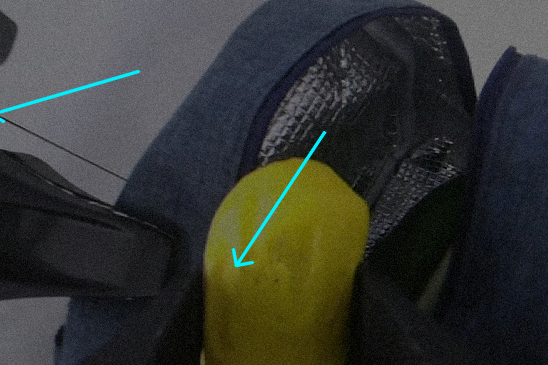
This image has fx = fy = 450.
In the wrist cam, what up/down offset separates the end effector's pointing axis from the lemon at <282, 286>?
1.4 centimeters up

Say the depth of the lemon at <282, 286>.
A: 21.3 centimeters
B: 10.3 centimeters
B

